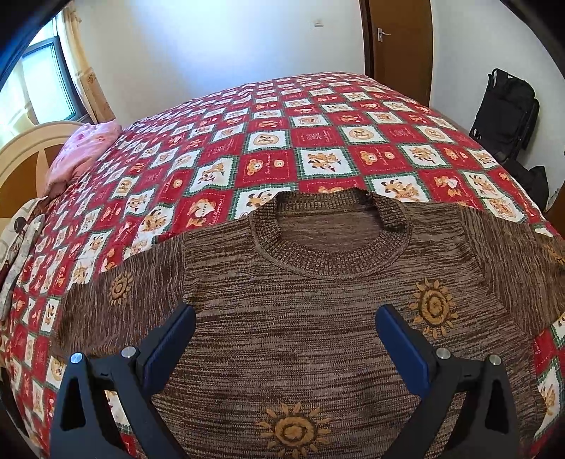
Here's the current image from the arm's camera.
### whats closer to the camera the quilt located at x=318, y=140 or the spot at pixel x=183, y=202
The spot at pixel x=183, y=202.

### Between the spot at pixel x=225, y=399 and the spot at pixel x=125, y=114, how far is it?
About 245.4 cm.

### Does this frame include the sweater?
Yes

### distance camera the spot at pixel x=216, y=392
Its depth is about 15.2 cm.

